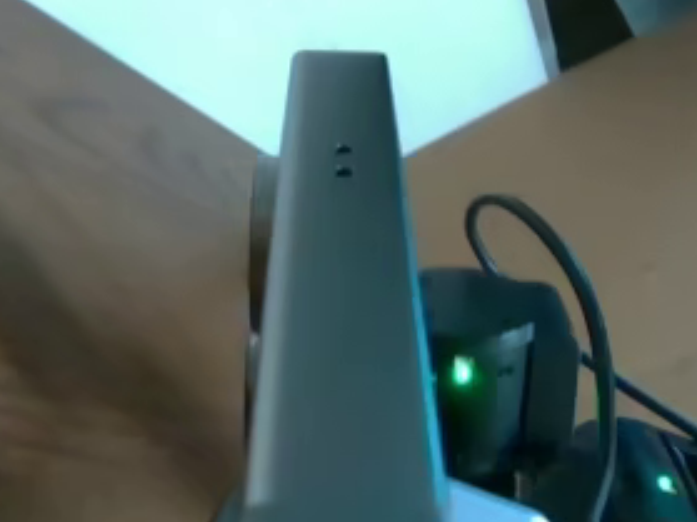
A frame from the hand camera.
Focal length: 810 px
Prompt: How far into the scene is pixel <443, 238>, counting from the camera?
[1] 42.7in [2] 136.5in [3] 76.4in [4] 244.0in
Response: 1

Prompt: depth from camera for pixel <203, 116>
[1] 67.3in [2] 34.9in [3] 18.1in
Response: 2

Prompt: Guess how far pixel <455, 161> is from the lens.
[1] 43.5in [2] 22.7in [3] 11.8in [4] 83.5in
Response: 1

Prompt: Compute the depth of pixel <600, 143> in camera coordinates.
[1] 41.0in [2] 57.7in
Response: 1

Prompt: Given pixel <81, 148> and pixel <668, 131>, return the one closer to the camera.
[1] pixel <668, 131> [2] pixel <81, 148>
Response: 2

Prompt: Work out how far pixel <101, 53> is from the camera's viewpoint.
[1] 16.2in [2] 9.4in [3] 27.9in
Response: 3

